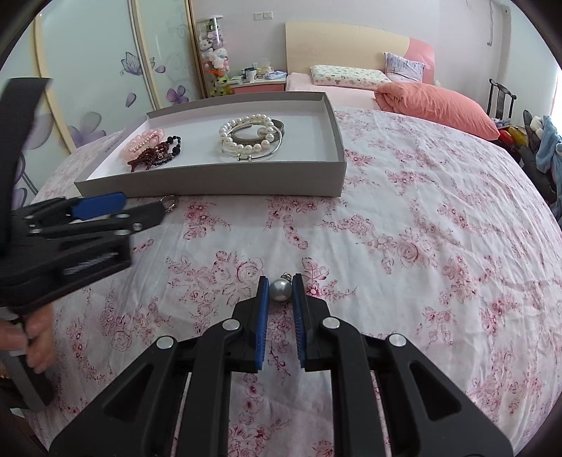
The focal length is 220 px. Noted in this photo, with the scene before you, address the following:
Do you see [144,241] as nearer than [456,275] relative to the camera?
No

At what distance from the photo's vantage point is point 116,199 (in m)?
0.16

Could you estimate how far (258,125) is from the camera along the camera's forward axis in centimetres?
26.8

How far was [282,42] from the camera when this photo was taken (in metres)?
1.46

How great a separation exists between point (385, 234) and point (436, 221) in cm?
5.8

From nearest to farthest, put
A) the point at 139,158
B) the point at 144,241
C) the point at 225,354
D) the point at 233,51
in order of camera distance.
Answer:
the point at 225,354
the point at 144,241
the point at 139,158
the point at 233,51

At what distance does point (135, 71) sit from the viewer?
88.8 centimetres

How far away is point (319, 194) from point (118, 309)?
0.597 feet

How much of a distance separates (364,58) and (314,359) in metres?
2.24

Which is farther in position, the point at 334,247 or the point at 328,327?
the point at 334,247

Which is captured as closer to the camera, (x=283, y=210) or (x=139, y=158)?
(x=283, y=210)

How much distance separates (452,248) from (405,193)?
68 millimetres

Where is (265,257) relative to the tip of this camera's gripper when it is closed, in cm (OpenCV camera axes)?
(-1.1, -1.7, 1.4)

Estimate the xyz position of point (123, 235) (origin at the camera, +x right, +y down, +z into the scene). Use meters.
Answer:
(-0.077, 0.004, 0.086)

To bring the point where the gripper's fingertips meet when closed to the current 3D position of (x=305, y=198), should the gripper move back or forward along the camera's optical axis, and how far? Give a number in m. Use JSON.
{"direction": "forward", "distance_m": 0.047}

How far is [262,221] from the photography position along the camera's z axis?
16.3 centimetres

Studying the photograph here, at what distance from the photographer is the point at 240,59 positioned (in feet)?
5.26

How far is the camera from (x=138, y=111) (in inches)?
41.32

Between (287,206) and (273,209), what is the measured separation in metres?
0.01

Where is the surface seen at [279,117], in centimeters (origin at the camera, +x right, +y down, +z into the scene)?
(-0.2, -16.0, 28.5)

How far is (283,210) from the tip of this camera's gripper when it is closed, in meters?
0.07

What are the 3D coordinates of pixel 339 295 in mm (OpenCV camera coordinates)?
(36, 40, 123)

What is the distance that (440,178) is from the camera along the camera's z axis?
18.9cm

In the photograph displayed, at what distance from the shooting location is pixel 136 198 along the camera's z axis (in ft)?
0.65

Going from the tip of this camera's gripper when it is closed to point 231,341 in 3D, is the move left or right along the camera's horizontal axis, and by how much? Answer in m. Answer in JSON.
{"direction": "left", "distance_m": 0.019}

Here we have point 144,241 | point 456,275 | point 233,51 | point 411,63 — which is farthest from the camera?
point 233,51

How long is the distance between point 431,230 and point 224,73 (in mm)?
2149
